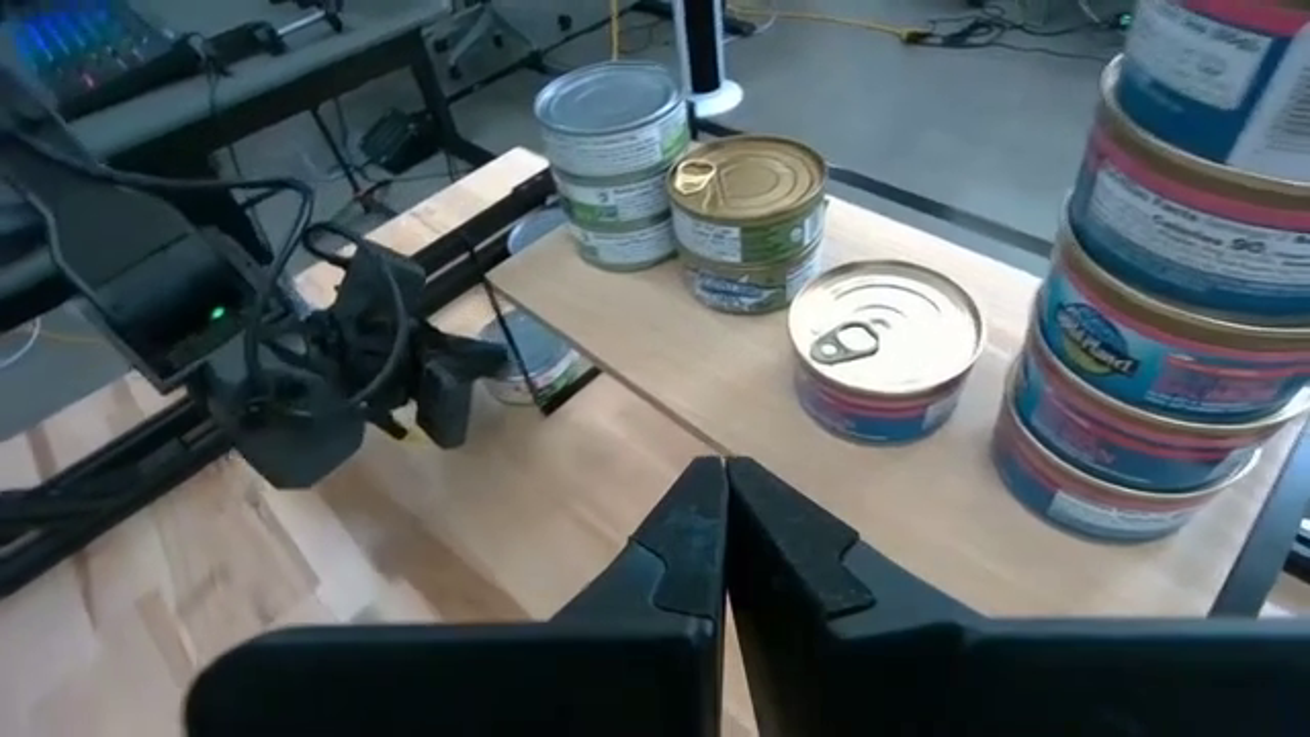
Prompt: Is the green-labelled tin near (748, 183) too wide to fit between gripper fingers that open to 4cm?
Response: yep

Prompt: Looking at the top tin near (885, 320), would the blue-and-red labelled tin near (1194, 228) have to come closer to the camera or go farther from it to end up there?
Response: farther

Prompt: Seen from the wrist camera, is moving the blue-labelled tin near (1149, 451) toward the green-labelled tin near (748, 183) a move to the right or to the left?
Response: left

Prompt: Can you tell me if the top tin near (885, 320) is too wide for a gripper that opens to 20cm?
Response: nope

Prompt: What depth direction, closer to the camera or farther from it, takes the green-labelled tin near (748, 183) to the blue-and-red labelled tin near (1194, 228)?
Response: closer

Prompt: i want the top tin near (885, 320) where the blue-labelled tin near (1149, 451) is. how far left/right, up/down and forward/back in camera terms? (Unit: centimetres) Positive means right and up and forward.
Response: 6, -5, -9

